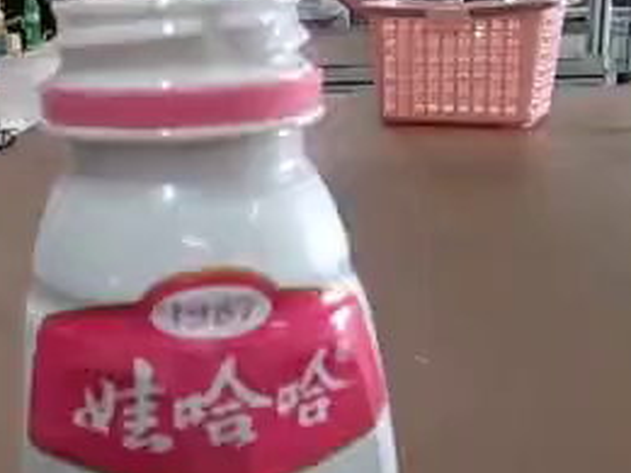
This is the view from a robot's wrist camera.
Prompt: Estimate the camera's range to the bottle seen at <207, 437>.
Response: about 12.0 centimetres

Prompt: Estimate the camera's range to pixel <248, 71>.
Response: about 12.3 centimetres

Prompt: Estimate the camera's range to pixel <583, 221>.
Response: about 83.0 centimetres

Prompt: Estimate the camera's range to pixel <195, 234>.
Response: about 12.0 centimetres

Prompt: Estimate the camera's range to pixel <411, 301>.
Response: about 62.2 centimetres

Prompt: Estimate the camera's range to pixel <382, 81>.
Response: about 146.2 centimetres

